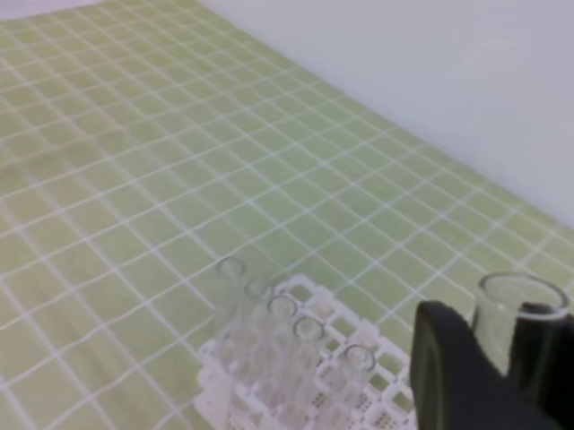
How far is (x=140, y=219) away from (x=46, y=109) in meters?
0.223

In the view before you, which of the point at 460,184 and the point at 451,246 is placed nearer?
the point at 451,246

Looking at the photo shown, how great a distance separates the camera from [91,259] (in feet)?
1.585

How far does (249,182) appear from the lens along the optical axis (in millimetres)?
598

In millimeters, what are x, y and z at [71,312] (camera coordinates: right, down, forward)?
(-165, 66, 438)

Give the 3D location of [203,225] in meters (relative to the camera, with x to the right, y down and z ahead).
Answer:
(-0.074, -0.005, 0.537)

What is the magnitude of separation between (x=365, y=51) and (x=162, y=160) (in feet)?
1.049

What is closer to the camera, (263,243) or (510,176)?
(263,243)

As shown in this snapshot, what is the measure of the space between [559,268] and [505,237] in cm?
5.9

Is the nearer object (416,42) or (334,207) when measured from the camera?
(334,207)

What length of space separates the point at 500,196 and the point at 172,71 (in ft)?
1.509

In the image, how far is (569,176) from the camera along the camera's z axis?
60.1cm

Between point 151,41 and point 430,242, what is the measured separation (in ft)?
1.712

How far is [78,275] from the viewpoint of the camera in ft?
1.531

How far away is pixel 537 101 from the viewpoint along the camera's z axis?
23.35 inches

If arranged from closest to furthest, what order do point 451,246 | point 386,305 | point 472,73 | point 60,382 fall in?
point 60,382 < point 386,305 < point 451,246 < point 472,73

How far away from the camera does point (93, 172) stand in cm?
57.3

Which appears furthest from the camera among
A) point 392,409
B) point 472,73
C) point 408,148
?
point 408,148

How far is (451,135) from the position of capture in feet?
2.255

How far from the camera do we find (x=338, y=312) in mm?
473

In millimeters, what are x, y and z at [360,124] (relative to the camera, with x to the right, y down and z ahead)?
(110, -140, 721)

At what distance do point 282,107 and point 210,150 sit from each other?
0.145 meters

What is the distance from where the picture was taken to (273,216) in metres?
0.562
